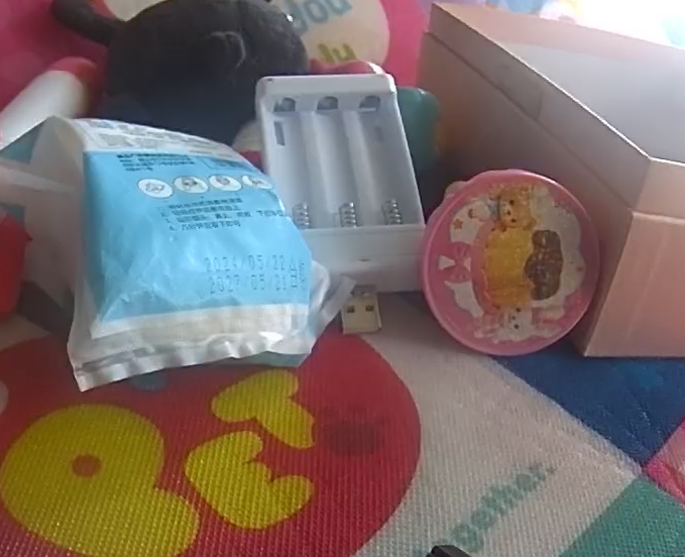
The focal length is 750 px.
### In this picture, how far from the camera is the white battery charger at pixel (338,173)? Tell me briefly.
9.5 inches, roughly.

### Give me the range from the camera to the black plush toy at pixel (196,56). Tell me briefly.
About 11.3 inches from the camera.

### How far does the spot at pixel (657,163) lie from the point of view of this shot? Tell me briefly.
Roughly 8.0 inches from the viewpoint.

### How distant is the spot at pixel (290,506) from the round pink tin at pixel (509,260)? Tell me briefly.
It's about 3.9 inches.

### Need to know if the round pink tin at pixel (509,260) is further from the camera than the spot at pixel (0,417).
yes

